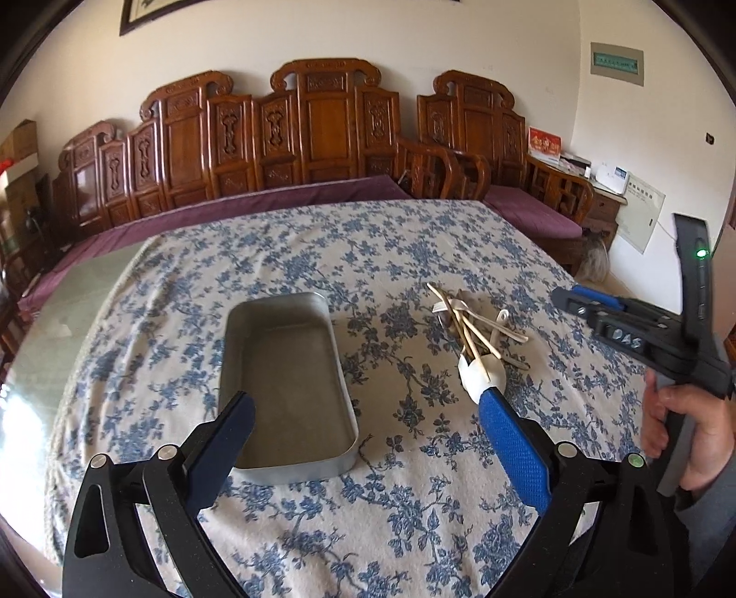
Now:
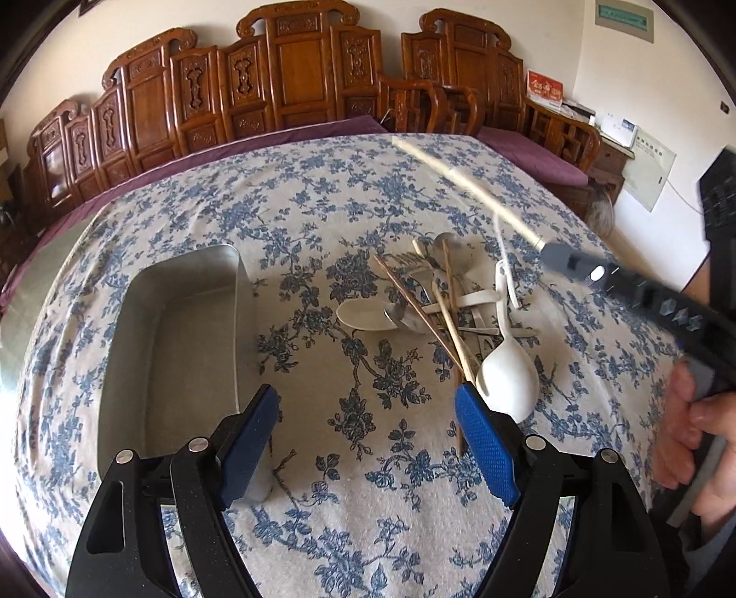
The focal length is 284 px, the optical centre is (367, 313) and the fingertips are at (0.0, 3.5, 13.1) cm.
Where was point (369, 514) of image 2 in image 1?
[424, 474]
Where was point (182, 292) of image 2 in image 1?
[265, 325]
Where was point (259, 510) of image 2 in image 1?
[346, 477]
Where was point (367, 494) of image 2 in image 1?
[422, 460]
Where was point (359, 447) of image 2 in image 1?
[415, 430]
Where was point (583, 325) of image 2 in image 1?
[564, 354]
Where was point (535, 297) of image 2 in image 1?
[527, 336]
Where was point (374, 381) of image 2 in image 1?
[421, 389]
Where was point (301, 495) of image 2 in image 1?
[377, 463]
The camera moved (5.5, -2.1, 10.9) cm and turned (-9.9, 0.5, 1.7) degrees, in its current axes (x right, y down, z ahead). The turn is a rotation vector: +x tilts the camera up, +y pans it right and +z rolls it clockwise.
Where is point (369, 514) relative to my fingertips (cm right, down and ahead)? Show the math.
Same point in image 1: (424, 474)
Lens distortion: too large to triangulate
Estimated depth ≈ 14.9 cm
Right of the camera ≈ 0.1 cm
Down from the camera ≈ 13.0 cm
Offset = (right, down, depth) − fingertips = (0.1, 13.0, 14.9) − (0.0, 3.5, 13.1) = (0.1, 9.5, 1.8) cm
Would closing now pinch that exact spot? no
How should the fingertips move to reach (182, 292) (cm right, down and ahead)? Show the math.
Same point in image 1: (265, 325)
Lens distortion: too large to triangulate
Estimated depth ≈ 24.6 cm
Right of the camera ≈ -19.0 cm
Down from the camera ≈ -2.1 cm
Offset = (right, down, depth) − fingertips = (-19.0, -2.1, 24.6) − (0.0, 3.5, 13.1) = (-19.0, -5.6, 11.5) cm
Would closing now pinch that exact spot? no
